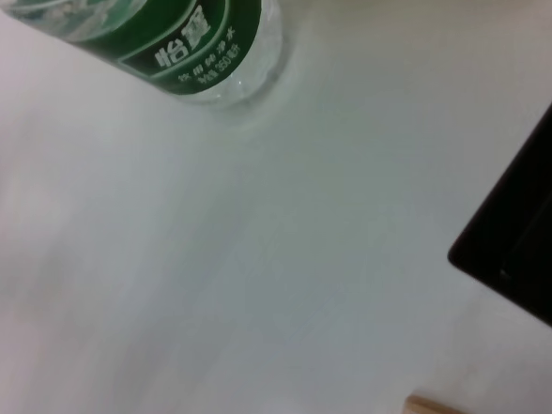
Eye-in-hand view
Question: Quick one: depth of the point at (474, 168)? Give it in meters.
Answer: 0.198 meters

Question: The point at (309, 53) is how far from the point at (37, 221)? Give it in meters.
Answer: 0.157 meters

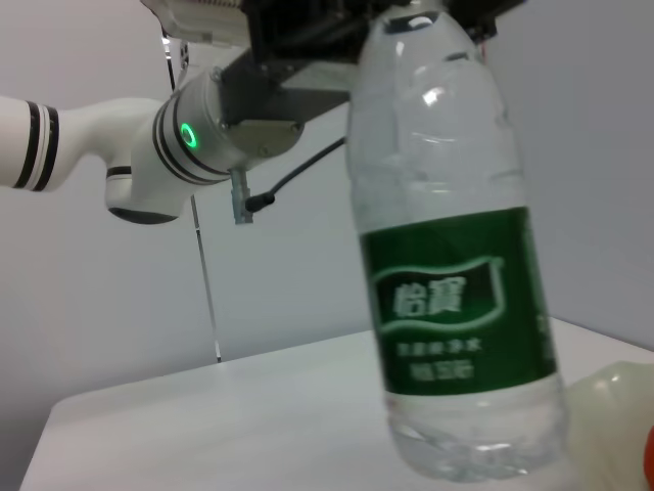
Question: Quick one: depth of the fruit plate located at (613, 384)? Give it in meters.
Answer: 0.445 meters

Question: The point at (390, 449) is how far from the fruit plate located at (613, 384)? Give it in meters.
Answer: 0.175 meters

